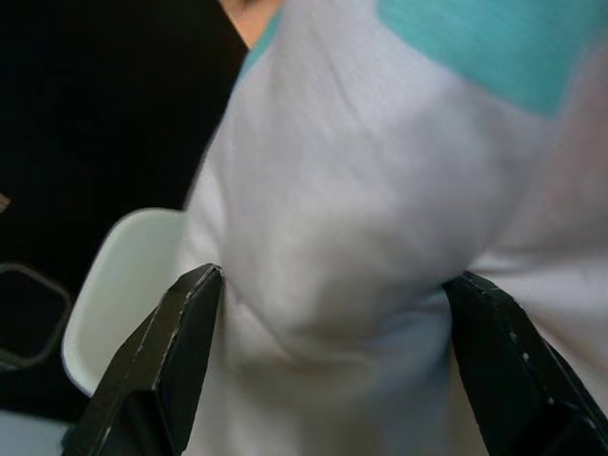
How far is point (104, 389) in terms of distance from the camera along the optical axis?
67 millimetres

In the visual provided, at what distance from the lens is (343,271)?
0.077m

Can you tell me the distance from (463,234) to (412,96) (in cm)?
3.3

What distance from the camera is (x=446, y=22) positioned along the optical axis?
2.82 inches

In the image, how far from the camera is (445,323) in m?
0.094

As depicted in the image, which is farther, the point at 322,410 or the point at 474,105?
the point at 322,410

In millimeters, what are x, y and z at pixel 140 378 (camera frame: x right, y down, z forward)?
(-29, 27, 68)

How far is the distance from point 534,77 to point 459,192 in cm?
2.5

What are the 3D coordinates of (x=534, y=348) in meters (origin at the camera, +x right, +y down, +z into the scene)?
(0.044, 0.023, 0.073)

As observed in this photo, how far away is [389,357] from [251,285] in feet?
0.120

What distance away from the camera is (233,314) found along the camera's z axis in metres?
0.099

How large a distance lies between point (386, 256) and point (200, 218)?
0.057 m

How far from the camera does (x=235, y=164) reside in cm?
9.9

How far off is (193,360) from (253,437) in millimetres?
33

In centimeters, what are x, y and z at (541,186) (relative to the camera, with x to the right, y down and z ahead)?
(5.1, -0.8, 8.3)

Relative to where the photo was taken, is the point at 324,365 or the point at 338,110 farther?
the point at 324,365

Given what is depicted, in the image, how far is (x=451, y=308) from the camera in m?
0.094

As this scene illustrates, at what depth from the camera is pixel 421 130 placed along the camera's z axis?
69 millimetres

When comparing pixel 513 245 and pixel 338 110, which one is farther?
pixel 513 245

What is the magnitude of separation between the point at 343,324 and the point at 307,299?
11 mm

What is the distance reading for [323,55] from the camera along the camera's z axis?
0.070 meters
